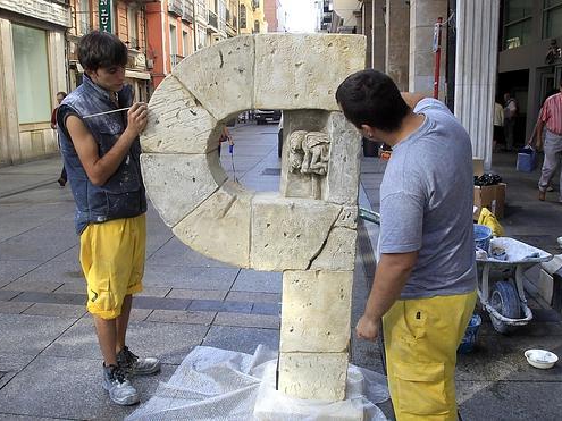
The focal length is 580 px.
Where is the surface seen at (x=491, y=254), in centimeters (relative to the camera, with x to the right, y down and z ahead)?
(143, 30, 400)

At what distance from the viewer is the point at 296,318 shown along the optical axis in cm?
279

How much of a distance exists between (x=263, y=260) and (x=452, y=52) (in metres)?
7.91

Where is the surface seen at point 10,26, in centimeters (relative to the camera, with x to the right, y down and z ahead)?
(-695, -473, 1486)

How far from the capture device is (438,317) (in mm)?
2087

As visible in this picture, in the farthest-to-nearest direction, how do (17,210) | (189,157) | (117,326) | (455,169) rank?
(17,210) → (117,326) → (189,157) → (455,169)

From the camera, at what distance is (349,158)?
2.60 meters

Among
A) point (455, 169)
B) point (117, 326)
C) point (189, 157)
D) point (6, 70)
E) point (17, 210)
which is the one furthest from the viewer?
point (6, 70)

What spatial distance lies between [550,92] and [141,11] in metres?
19.5

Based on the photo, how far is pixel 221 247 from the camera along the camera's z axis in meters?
2.77

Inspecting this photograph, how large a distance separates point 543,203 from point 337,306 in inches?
245

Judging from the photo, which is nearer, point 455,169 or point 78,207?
point 455,169

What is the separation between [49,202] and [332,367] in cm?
726

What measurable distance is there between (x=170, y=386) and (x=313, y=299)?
3.38 feet

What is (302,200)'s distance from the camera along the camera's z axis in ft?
8.84

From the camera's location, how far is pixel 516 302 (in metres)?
3.84

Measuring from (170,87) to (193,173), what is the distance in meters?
0.40

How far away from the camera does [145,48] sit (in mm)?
27166

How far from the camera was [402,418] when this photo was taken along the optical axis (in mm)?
2174

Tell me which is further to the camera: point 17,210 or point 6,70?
point 6,70

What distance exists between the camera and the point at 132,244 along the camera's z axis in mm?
3042

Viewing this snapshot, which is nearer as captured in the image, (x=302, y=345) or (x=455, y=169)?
(x=455, y=169)

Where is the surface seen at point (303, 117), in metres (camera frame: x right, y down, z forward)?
(0.10, -0.42, 2.67)
